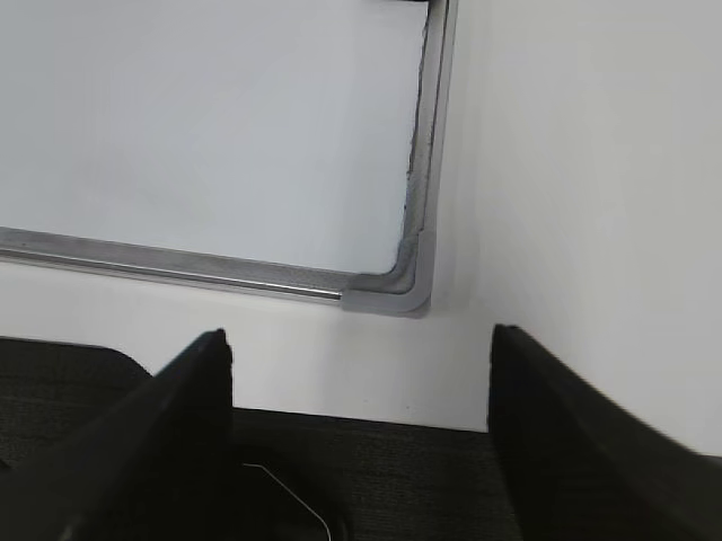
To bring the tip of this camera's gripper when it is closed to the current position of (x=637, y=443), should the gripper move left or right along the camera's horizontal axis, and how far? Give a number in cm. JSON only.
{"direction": "right", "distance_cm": 3.9}

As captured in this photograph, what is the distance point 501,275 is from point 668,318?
0.094 meters

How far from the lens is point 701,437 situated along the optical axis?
0.293 meters

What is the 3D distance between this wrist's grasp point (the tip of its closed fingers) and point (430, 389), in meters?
0.191

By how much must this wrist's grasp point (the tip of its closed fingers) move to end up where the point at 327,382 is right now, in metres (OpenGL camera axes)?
(-0.018, -0.047, -0.181)

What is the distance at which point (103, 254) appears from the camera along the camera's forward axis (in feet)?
1.035

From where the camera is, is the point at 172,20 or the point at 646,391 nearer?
the point at 646,391

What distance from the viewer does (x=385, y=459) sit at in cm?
87.9

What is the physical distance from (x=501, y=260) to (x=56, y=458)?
279 mm

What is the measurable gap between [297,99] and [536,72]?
0.157 m

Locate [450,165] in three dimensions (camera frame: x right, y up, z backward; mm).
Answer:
(54, 53, -342)

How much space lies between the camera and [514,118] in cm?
35.2

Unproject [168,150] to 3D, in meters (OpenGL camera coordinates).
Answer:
(-0.119, 0.061, -0.338)

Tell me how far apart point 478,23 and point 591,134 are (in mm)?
107

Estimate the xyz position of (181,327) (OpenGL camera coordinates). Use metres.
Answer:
(-0.102, -0.043, -0.310)

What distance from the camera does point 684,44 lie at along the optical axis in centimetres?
37.0

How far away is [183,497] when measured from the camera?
91mm

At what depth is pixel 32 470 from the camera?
7.0 centimetres

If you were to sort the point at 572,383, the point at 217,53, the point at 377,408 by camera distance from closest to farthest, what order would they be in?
the point at 572,383 < the point at 377,408 < the point at 217,53

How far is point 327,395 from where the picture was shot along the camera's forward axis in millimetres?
300

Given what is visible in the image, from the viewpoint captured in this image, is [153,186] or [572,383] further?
[153,186]

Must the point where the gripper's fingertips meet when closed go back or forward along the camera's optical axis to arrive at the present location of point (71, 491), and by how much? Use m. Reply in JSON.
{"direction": "back", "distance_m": 0.057}

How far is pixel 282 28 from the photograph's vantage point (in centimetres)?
36.6

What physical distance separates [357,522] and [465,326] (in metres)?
0.671

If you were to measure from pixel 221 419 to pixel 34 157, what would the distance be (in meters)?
0.296

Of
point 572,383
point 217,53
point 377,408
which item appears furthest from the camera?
point 217,53
